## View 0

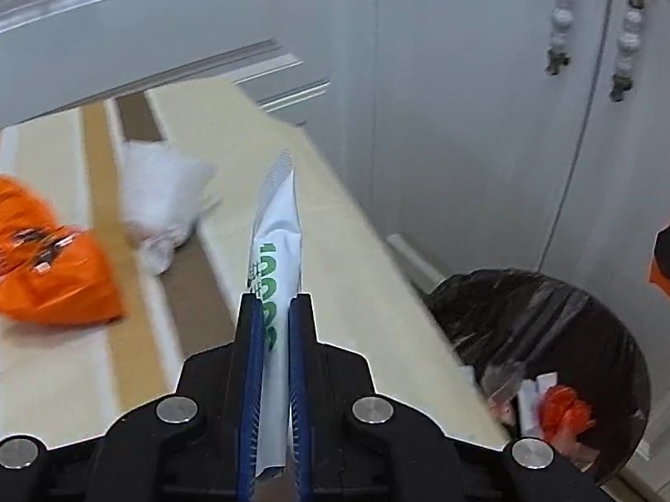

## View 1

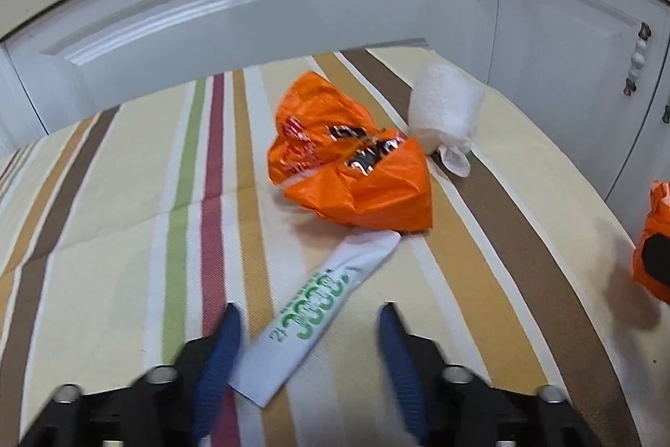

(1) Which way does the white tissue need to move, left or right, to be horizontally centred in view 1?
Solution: Left
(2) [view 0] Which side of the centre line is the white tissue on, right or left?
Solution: Left
